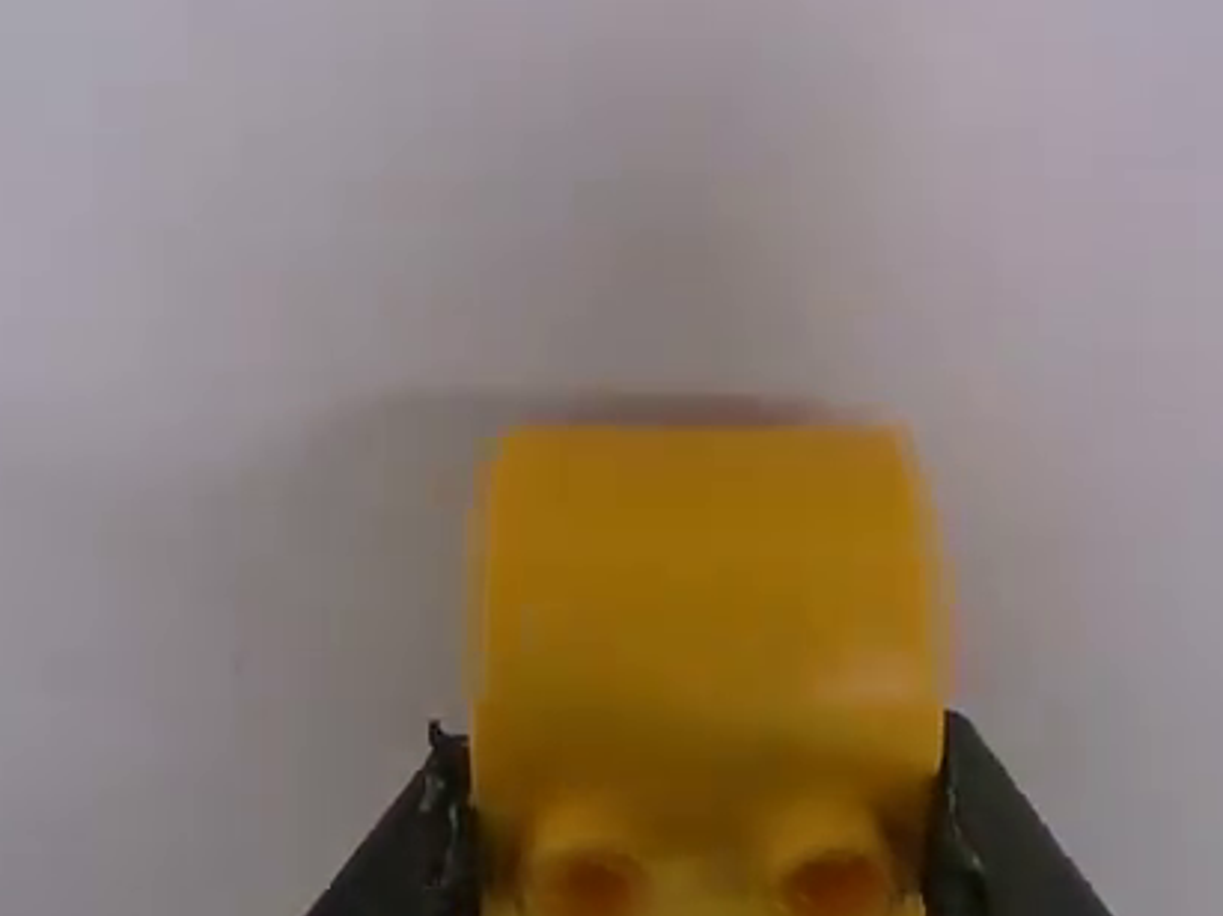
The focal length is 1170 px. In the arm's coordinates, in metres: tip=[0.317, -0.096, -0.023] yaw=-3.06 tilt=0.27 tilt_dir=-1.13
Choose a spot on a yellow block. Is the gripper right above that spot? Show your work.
Yellow block: at (706, 590)
Where the gripper would land: (647, 798)
Gap right in the picture: about 0.006 m
Gap up in the picture: about 0.024 m
Picture right, in the arm's axes = (cos(yaw), sin(yaw)) = (cos(-3.06), sin(-3.06)) = (-0.997, -0.082)
Picture up, in the arm's axes = (-sin(yaw), cos(yaw)) = (0.082, -0.997)
Move = gap right * picture right + gap up * picture up = 0.006 * (-0.997, -0.082) + 0.024 * (0.082, -0.997) = (-0.004, -0.024) m
Goal = tip + move = (0.317, -0.096) + (-0.004, -0.024) = (0.313, -0.120) m
Length of the move = sqrt((-0.004)^2 + (-0.024)^2) = 0.024 m
Lined up (within 0.02 m)? 0.024 >= 0.02, so no
